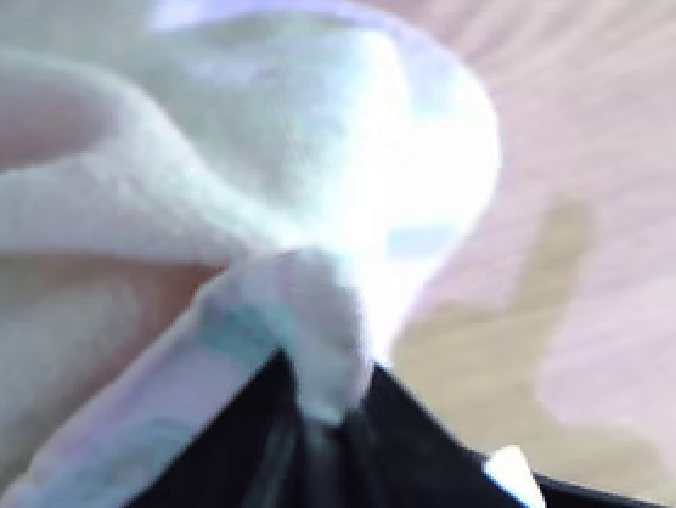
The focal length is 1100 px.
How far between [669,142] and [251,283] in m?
0.298

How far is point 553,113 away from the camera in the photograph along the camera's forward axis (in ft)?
1.229

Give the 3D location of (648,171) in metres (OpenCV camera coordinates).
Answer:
(0.108, -0.029, 0.388)

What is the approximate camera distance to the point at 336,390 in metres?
0.118

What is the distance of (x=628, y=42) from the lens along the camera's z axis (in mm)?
387

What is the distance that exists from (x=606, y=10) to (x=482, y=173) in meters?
0.078

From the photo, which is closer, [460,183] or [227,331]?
[227,331]

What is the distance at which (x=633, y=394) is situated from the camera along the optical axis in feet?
1.257

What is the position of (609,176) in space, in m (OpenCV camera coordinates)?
(0.093, -0.027, 0.382)

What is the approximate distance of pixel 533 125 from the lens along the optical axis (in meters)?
0.371

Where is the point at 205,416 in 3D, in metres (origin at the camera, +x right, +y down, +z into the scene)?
(-0.016, 0.019, 0.131)

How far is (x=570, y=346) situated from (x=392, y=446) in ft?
0.910

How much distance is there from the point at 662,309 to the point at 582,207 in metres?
0.046

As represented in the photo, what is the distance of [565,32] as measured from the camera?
0.377 meters

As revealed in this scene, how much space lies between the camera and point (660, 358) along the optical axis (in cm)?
38.8

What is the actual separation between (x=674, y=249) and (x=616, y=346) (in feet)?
0.136

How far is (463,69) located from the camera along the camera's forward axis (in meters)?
0.361

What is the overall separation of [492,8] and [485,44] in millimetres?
13

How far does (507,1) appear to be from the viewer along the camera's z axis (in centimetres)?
36.8
